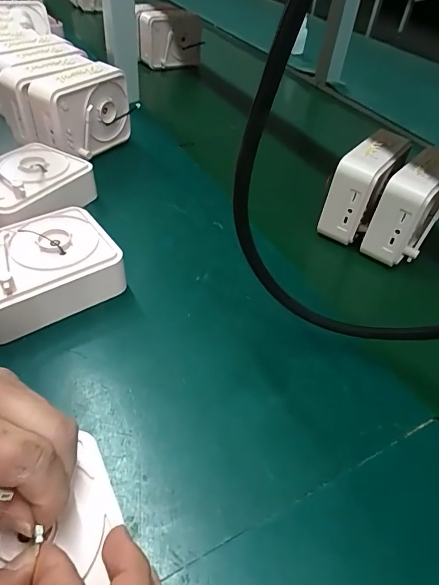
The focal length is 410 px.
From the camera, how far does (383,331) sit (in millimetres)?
325

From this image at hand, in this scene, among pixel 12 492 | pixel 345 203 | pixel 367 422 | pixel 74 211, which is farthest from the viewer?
pixel 345 203

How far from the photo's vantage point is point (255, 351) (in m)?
0.343

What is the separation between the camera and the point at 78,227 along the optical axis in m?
0.379

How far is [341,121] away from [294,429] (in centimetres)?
78.6

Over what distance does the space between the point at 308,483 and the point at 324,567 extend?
0.047 metres

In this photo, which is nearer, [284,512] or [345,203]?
[284,512]

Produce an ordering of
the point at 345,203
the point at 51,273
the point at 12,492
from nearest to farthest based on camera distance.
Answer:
the point at 12,492 → the point at 51,273 → the point at 345,203

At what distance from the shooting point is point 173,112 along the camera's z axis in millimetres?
832

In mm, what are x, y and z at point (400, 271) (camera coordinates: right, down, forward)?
(203, -24, 457)

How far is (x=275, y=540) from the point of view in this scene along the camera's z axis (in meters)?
0.246

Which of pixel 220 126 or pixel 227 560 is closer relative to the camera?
pixel 227 560

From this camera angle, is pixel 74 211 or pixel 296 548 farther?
pixel 74 211

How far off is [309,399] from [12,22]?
28.47 inches

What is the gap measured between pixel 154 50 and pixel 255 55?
307 mm

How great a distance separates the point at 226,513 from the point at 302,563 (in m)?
0.052

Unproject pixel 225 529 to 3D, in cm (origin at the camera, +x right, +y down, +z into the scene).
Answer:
(0.4, 14.4, 24.7)

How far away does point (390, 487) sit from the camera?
0.894 feet

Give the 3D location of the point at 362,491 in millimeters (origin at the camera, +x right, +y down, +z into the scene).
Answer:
(94, 131, 269)

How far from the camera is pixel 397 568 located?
240 millimetres

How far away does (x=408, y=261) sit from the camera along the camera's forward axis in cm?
45.5

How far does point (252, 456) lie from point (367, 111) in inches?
29.97

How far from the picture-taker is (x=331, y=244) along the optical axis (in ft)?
1.580
